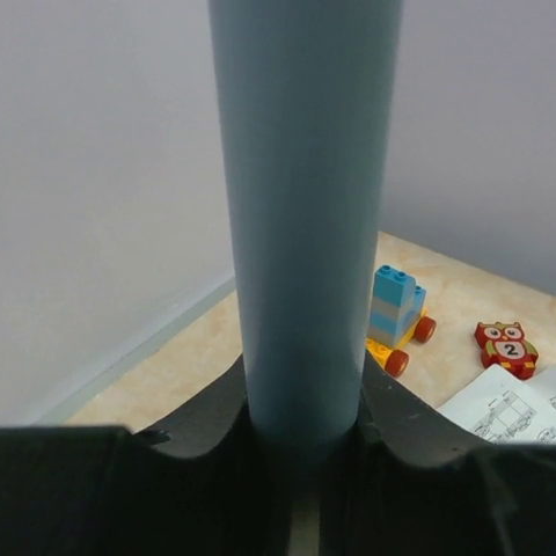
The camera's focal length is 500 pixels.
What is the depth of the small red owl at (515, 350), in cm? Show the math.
Actual span ~ 5.6 cm
Edge pixels: (483, 350), (535, 350)
Span in the image = 535 - 483 = 52 px
Depth = focal length * actual span / span in the image = 500 * 5.6 / 52 = 53.8 cm
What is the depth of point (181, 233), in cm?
56.9
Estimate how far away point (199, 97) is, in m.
0.519
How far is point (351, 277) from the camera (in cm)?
6.2
